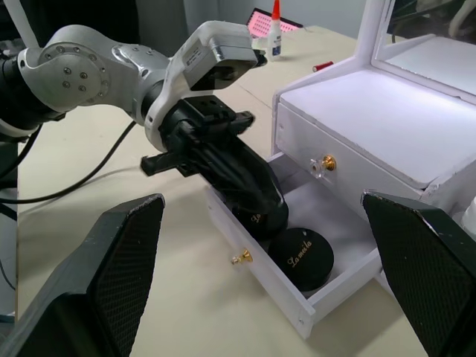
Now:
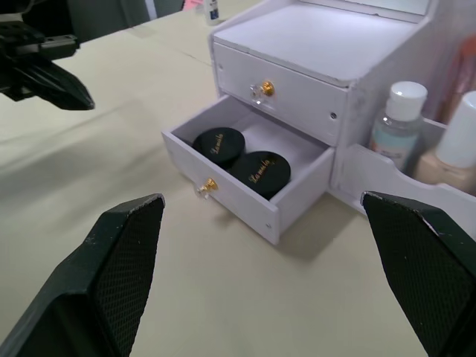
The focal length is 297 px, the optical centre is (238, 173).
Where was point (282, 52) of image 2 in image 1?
[350, 129]
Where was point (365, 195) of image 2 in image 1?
on the gripper
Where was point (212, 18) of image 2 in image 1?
[273, 54]
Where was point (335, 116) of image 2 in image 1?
hidden
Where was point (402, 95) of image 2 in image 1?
out of view
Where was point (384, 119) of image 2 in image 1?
hidden
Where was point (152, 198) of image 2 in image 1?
on the gripper
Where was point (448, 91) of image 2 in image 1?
out of view
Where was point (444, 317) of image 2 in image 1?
on the gripper
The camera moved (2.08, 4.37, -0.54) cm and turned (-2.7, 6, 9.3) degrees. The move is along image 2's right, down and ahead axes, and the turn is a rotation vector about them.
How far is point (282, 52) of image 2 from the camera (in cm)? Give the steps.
In image 1: (350, 129)
Lens distortion: small
Corrected for the turn = (350, 129) rotated by (2.7, -6, -9.3) degrees = (307, 102)
Parallax in y = 102 - 52 = 50 px
Pixels from centre = 102 - 173 = -71 px
Depth = (focal length * move down - pixels from centre * move ahead) / parallax = (297 * 4.37 - (-71) * (-0.54)) / 50 = (1297.89 - 38.34) / 50 = 1259.55 / 50 = 25.2 cm
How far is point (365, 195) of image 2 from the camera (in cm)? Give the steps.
In image 1: it moves with the camera, so can't triangulate
Estimated depth ≈ 9.7 cm
